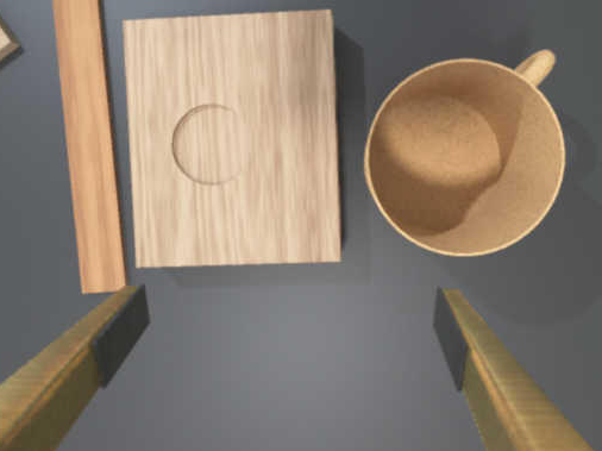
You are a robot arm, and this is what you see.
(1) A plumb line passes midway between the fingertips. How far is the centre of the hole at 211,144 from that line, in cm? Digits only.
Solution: 9.3
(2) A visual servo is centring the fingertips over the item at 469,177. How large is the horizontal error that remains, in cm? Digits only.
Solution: 8.5
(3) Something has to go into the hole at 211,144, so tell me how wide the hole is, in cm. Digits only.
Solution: 5.3
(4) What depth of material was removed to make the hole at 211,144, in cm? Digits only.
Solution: 0.4
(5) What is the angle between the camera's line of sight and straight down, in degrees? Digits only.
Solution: 10
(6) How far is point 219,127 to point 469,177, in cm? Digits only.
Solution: 17.4
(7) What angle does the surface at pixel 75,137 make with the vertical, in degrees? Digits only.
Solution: 90
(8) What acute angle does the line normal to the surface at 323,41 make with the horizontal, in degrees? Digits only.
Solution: 90
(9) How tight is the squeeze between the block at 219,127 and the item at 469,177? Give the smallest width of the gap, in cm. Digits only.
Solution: 1.8
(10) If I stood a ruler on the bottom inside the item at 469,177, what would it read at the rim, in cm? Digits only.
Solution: 8.2
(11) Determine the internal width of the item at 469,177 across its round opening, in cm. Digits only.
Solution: 9.7
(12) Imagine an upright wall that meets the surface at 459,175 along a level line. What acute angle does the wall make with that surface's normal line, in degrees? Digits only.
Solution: 0
